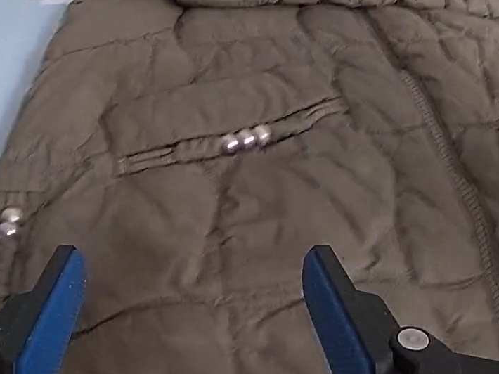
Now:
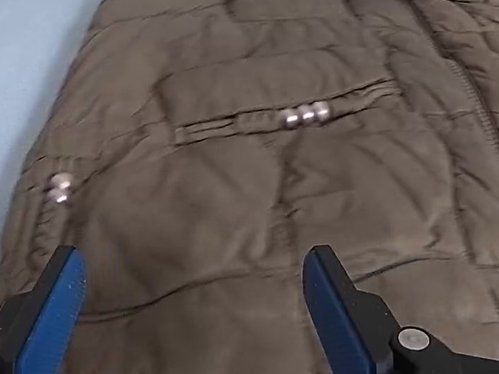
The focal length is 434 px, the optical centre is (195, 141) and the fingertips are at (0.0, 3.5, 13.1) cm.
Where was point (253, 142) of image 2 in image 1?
[192, 170]
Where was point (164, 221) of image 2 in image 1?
[102, 252]
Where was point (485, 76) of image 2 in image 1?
[438, 87]
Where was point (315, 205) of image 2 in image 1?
[248, 232]
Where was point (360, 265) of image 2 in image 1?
[288, 291]
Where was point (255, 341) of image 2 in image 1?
[185, 366]
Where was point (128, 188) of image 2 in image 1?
[70, 221]
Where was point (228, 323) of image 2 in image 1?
[159, 349]
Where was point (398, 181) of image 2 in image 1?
[337, 203]
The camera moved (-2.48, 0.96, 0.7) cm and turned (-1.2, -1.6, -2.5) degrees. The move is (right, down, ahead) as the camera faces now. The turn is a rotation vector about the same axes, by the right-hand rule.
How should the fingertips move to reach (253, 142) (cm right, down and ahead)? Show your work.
Match in image 1: (192, 170)
Lens distortion: small
Corrected for the turn = (192, 170) rotated by (1.2, 1.6, 2.5) degrees = (203, 161)
Parallax in x = 203 - 253 = -50 px
Pixels from centre = 203 - 195 = 8 px
Depth = (focal length * move right - pixels from centre * move ahead) / parallax = (434 * (-2.48) - 8 * 0.7) / (-50) = (-1076.32 - 5.6) / (-50) = -1081.92 / (-50) = 21.6 cm
Right of the camera = (x - centre x) * depth / focal length = (253 - 195) * 21.6 / 434 = 2.9 cm
Down from the camera = (y - centre y) * depth / focal length = (142 - 141) * 21.6 / 434 = 0.0 cm
From the fingertips = (right, down, depth) - fingertips = (2.9, 0.0, 21.6) - (0.0, 3.5, 13.1) = (2.9, -3.5, 8.5) cm
Between the fingers? no
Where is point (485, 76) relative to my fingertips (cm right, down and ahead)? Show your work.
Match in image 1: (438, 87)
Lens distortion: too large to triangulate
Estimated depth ≈ 24.5 cm
Right of the camera ≈ 19.7 cm
Down from the camera ≈ -4.4 cm
From the fingertips = (right, down, depth) - fingertips = (19.7, -4.4, 24.5) - (0.0, 3.5, 13.1) = (19.7, -7.9, 11.4) cm
Between the fingers? no
